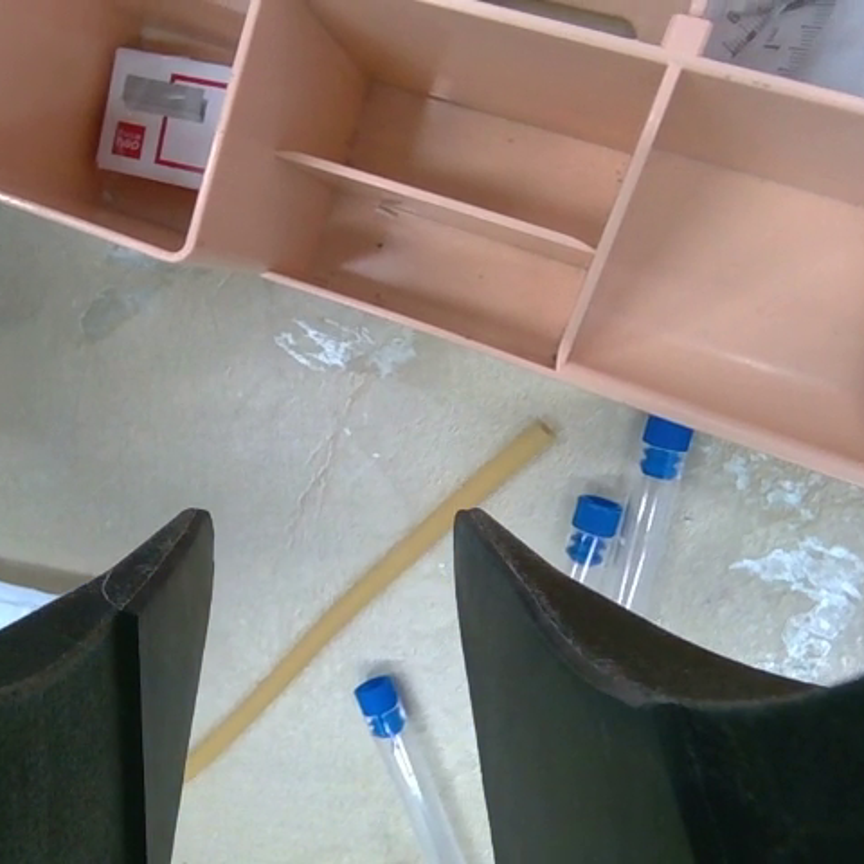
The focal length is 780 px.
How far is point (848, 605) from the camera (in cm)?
21.9
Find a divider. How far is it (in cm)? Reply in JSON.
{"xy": [429, 206], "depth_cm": 18.2}
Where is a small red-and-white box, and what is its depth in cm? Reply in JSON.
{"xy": [164, 89], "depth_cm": 23.4}
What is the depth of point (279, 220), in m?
0.20
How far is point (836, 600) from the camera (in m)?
0.22
